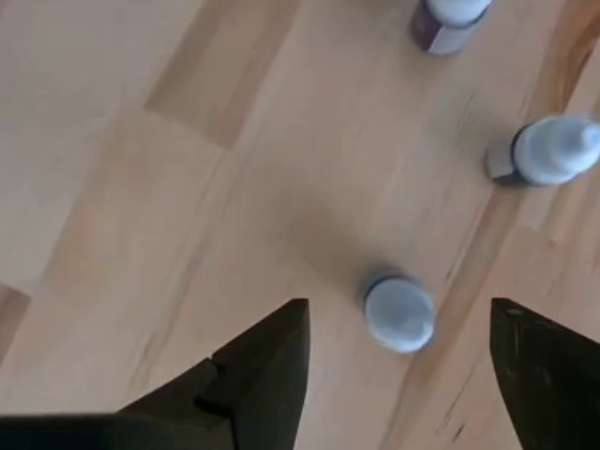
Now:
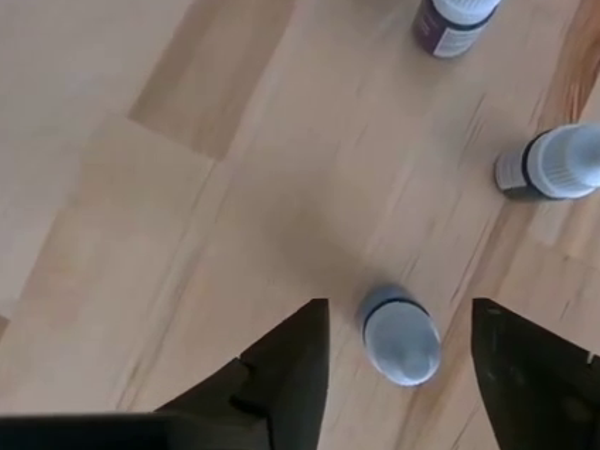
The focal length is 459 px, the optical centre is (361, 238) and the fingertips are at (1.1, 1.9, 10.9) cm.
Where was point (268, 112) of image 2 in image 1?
[274, 105]
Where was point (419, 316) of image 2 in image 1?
[414, 293]
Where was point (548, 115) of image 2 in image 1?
[535, 108]
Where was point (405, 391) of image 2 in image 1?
[403, 358]
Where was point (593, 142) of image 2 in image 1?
[573, 130]
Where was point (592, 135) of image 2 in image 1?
[573, 124]
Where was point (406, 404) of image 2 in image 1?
[404, 370]
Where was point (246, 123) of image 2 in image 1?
[254, 115]
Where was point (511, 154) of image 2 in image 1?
[500, 145]
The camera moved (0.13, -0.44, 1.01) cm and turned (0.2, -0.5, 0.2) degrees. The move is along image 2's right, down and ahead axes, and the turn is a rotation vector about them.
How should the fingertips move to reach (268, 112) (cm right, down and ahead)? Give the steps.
Match in image 1: (274, 105)
Lens distortion: small
Without the rotation = (274, 105) rotated by (-0.2, 0.5, -0.2) degrees = (278, 107)
Disparity in x = 278 - 268 = 10 px
Pixels from centre = 278 - 361 = -83 px
Depth = (focal length × move right - pixels from centre × move ahead) / disparity = (459 × 0.13 - (-83) × 1.01) / 10 = (59.67 - (-83.83)) / 10 = 143.5 / 10 = 14.3 cm
Right of the camera = (x - centre x) × depth / focal length = (268 - 361) × 14.3 / 459 = -2.9 cm
Down from the camera = (y - centre y) × depth / focal length = (112 - 238) × 14.3 / 459 = -3.9 cm
From the fingertips = (right, down, depth) - fingertips = (-2.9, -3.9, 14.3) - (1.1, 1.9, 10.9) = (-4.0, -5.8, 3.4) cm
Between the fingers? no
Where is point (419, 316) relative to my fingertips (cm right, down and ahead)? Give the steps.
Match in image 1: (414, 293)
Lens distortion: small
Without the rotation = (414, 293) rotated by (-0.2, 0.5, -0.2) degrees = (418, 294)
Disparity in y = 294 - 316 = -22 px
Pixels from centre = 294 - 238 = 56 px
Depth = (focal length × move down - pixels from centre × move ahead) / disparity = (459 × (-0.44) - 56 × 1.01) / (-22) = (-201.96 - 56.56) / (-22) = -258.52 / (-22) = 11.8 cm
Right of the camera = (x - centre x) × depth / focal length = (419 - 361) × 11.8 / 459 = 1.5 cm
Down from the camera = (y - centre y) × depth / focal length = (316 - 238) × 11.8 / 459 = 2.0 cm
From the fingertips = (right, down, depth) - fingertips = (1.5, 2.0, 11.8) - (1.1, 1.9, 10.9) = (0.4, 0.1, 0.9) cm
Between the fingers? maybe
